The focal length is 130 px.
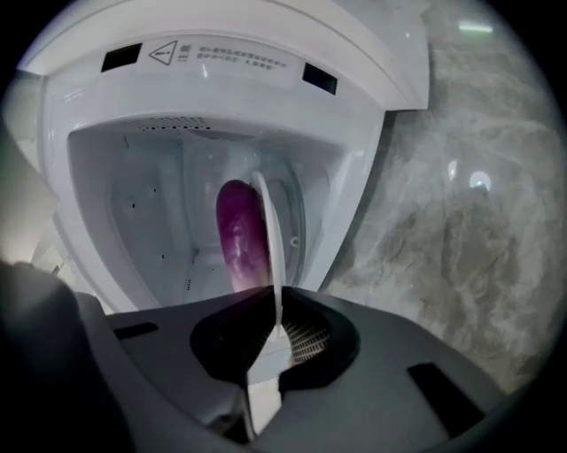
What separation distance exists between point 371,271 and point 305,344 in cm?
9.1

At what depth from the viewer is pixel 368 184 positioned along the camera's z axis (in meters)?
0.114

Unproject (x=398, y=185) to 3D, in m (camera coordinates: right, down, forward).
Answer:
(0.095, -0.032, 0.088)

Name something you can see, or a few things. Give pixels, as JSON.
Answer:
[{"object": "white plate", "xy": [275, 245]}]

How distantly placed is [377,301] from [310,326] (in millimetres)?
84

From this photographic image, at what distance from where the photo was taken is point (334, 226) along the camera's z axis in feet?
0.362

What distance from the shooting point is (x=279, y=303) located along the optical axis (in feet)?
0.322

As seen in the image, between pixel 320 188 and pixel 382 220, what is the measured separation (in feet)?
0.210

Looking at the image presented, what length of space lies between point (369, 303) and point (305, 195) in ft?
0.431

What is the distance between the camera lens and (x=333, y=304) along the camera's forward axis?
7.2 cm

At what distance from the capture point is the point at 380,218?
4.17 inches

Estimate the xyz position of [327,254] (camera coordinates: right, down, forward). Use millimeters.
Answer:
(44, 30, 128)

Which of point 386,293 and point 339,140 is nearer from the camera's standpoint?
point 339,140

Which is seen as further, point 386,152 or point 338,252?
point 338,252

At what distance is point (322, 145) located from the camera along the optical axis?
0.272 ft

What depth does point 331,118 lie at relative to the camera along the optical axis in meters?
0.065

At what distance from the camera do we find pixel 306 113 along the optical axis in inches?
2.37

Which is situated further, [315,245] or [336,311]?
[315,245]
